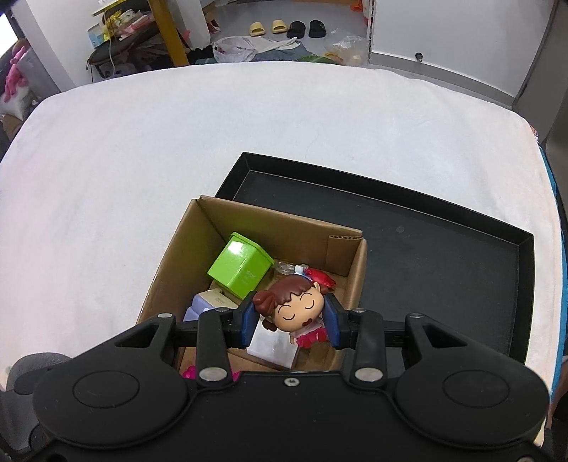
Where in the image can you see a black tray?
column 444, row 270
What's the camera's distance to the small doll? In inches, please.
4.8 in
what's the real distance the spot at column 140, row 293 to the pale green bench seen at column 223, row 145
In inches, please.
not visible
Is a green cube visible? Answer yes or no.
yes
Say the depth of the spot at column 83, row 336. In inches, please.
10.9 in
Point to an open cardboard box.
column 169, row 259
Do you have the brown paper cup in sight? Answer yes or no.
no
